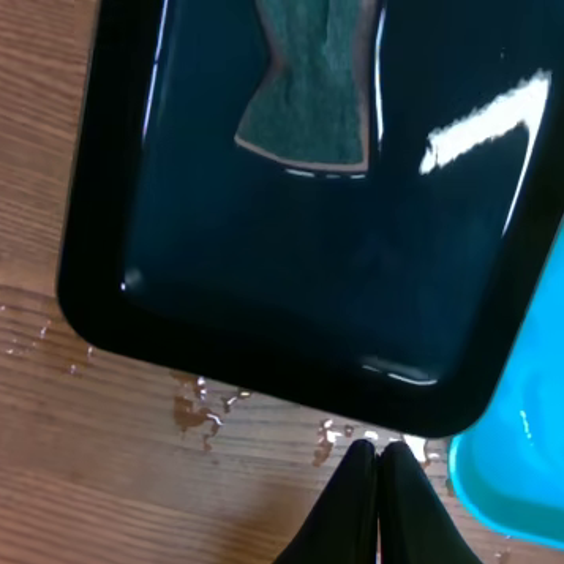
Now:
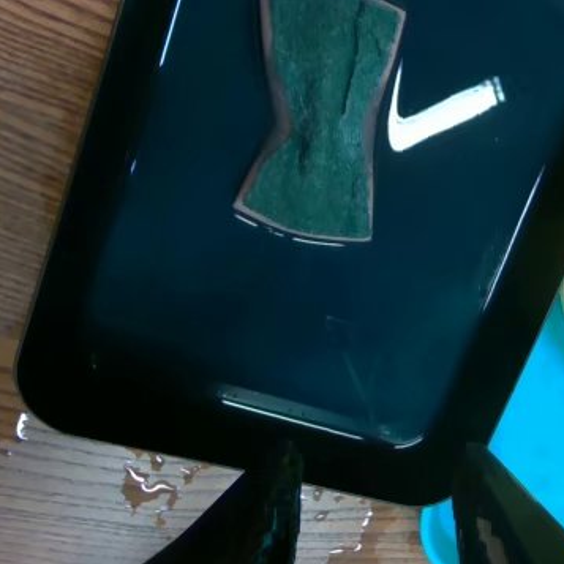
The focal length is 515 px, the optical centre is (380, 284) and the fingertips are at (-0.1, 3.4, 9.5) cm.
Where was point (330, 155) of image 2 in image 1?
[315, 82]
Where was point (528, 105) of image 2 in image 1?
[538, 6]
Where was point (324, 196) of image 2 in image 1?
[311, 124]
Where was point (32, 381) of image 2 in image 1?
[73, 310]
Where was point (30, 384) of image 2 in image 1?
[72, 312]
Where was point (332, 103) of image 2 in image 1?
[310, 28]
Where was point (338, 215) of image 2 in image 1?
[329, 142]
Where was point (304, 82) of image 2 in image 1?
[284, 12]
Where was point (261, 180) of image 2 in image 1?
[252, 113]
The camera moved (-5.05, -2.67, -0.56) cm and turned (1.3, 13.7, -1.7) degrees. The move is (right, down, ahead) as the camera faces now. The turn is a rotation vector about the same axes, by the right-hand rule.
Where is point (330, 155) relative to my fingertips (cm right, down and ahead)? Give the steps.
Match in image 1: (315, 82)
Lens distortion: small
With the camera's turn undone = (315, 82) rotated by (-1.3, -13.7, 1.7) degrees = (191, 80)
Disparity in x = 191 - 330 = -139 px
Pixels from centre = 191 - 380 = -189 px
Depth = (focal length * move right - pixels from centre * move ahead) / disparity = (515 * (-5.05) - (-189) * (-0.56)) / (-139) = (-2600.75 - 105.84) / (-139) = -2706.59 / (-139) = 19.5 cm
Right of the camera = (x - centre x) * depth / focal length = (330 - 380) * 19.5 / 515 = -1.9 cm
Down from the camera = (y - centre y) * depth / focal length = (155 - 284) * 19.5 / 515 = -4.9 cm
From the fingertips = (right, down, depth) - fingertips = (-1.9, -4.9, 19.5) - (-0.1, 3.4, 9.5) = (-1.8, -8.3, 10.0) cm
If I closed now, would that point be between the fingertips? no
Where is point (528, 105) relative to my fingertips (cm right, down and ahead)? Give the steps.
Match in image 1: (538, 6)
Lens distortion: small
With the camera's turn undone = (538, 6) rotated by (-1.3, -13.7, 1.7) degrees = (417, 35)
Disparity in x = 417 - 528 = -111 px
Pixels from centre = 417 - 380 = 37 px
Depth = (focal length * move right - pixels from centre * move ahead) / disparity = (515 * (-5.05) - 37 * (-0.56)) / (-111) = (-2600.75 - (-20.72)) / (-111) = -2580.03 / (-111) = 23.2 cm
Right of the camera = (x - centre x) * depth / focal length = (528 - 380) * 23.2 / 515 = 6.7 cm
Down from the camera = (y - centre y) * depth / focal length = (105 - 284) * 23.2 / 515 = -8.1 cm
From the fingertips = (right, down, depth) - fingertips = (6.7, -8.1, 23.2) - (-0.1, 3.4, 9.5) = (6.8, -11.5, 13.7) cm
If I closed now, would that point be between the fingertips? no
